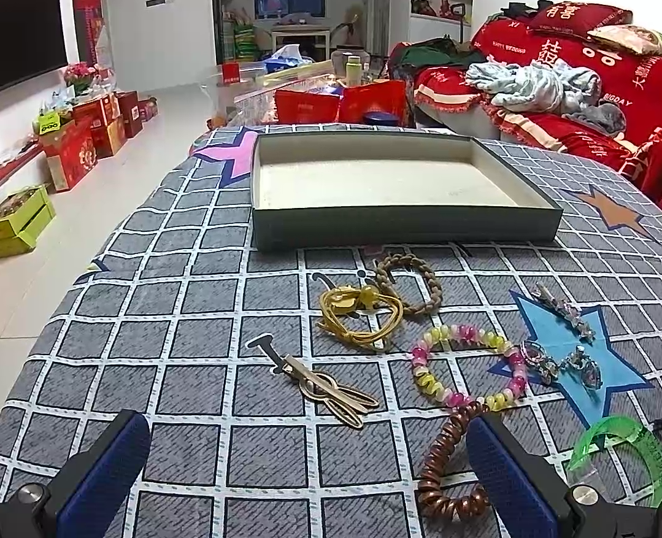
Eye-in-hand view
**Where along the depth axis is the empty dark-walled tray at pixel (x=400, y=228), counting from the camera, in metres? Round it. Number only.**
0.31

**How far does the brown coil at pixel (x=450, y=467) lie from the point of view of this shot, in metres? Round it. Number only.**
0.17

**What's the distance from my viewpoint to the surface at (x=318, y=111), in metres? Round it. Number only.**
0.85

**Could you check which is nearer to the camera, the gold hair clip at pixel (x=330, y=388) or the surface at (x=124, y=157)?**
gold hair clip at pixel (x=330, y=388)

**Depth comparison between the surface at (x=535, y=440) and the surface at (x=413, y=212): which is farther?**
surface at (x=413, y=212)

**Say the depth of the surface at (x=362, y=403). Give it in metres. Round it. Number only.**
0.20

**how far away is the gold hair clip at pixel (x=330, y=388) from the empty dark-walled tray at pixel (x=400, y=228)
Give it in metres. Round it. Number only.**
0.16

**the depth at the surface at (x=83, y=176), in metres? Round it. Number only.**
2.02

